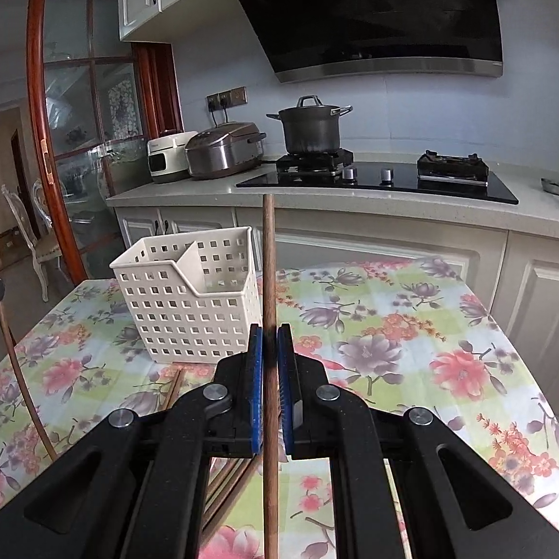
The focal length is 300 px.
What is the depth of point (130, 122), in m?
1.459
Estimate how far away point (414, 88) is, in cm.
89.7
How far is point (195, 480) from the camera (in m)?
0.044
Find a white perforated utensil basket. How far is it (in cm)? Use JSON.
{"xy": [191, 299], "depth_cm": 30.4}
